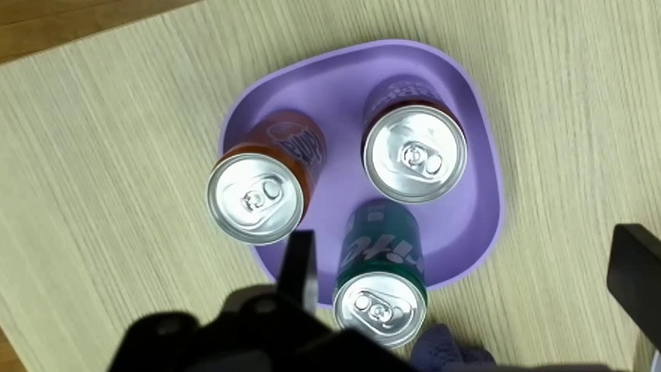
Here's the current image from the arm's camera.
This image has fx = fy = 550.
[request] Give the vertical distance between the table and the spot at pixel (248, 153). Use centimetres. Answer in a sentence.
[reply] Measured up from the table, the spot at pixel (248, 153) is at 10.8 cm.
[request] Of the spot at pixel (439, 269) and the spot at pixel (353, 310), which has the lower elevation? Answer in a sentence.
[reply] The one that's lower is the spot at pixel (439, 269).
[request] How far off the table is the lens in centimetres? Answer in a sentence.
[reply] The camera is 38.4 cm above the table.
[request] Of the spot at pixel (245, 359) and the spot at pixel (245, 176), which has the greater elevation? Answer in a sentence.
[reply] Of the spot at pixel (245, 359) and the spot at pixel (245, 176), the spot at pixel (245, 359) is higher.
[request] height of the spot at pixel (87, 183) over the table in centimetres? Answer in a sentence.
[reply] The spot at pixel (87, 183) is 0.0 cm above the table.
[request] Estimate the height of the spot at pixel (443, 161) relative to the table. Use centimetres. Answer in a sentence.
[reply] Measured up from the table, the spot at pixel (443, 161) is at 10.7 cm.
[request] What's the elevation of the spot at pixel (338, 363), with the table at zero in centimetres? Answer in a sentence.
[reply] Measured up from the table, the spot at pixel (338, 363) is at 31.0 cm.
